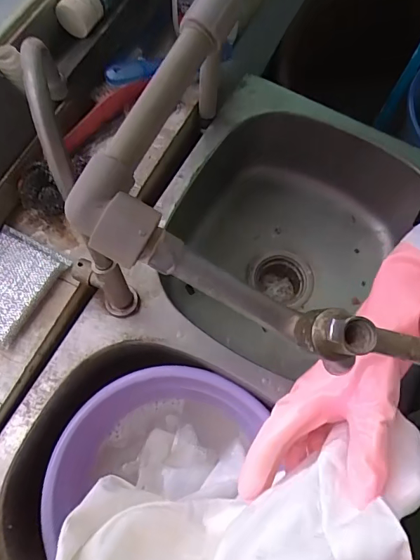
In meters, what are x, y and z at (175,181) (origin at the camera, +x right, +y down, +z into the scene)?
(-0.048, -0.137, 0.601)

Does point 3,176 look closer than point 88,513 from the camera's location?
No

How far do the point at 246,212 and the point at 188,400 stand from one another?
331mm

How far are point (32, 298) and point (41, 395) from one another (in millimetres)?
111

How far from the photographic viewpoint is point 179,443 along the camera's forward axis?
0.592m

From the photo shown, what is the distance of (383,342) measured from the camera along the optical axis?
207 millimetres

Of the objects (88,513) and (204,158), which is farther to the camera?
(204,158)

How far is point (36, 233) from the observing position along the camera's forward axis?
1.781 ft

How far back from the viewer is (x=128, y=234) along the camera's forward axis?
228mm

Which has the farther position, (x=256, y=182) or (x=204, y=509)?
(x=256, y=182)

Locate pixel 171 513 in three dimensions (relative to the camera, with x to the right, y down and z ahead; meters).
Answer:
(-0.037, 0.222, 0.417)

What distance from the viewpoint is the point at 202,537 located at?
1.315ft

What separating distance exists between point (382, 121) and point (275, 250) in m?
0.433

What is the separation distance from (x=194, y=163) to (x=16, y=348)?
13.28 inches

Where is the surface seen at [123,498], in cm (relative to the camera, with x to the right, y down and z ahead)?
(-8.9, 22.3, 44.4)

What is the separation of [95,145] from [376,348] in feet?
1.623

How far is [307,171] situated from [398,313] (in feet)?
1.389

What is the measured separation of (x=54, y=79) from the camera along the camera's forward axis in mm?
434

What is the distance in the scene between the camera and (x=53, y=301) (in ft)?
1.688

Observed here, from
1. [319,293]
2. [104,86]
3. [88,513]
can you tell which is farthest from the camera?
[319,293]

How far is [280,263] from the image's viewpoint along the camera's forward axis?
759 millimetres

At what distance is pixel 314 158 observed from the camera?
69.6 centimetres

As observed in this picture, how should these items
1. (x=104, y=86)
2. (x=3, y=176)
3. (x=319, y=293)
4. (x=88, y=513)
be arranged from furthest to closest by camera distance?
1. (x=319, y=293)
2. (x=104, y=86)
3. (x=3, y=176)
4. (x=88, y=513)
